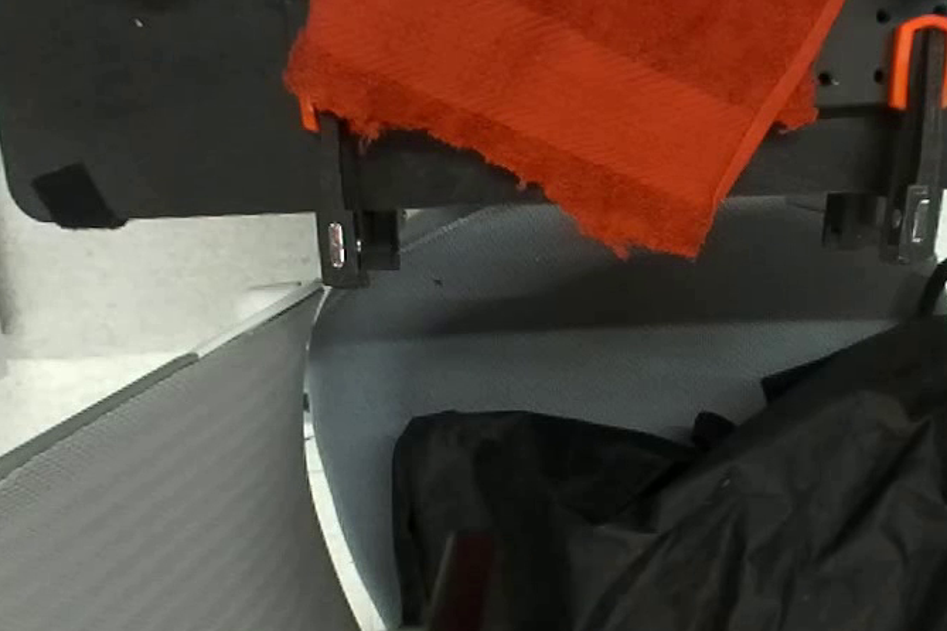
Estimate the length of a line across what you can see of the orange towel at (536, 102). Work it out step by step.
Physical size: about 22.2 cm
Endpoints: (305, 102), (810, 102)
Size in pixels = 810 - 305 = 505 px
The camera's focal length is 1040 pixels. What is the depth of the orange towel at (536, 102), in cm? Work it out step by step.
Depth = focal length * physical size / size in pixels = 1040 * 22.2 / 505 = 45.7 cm
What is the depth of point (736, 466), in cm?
61.6
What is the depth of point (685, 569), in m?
0.630
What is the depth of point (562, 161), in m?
0.483
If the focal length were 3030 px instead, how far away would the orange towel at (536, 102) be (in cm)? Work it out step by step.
Depth = focal length * physical size / size in pixels = 3030 * 22.2 / 505 = 133.2 cm
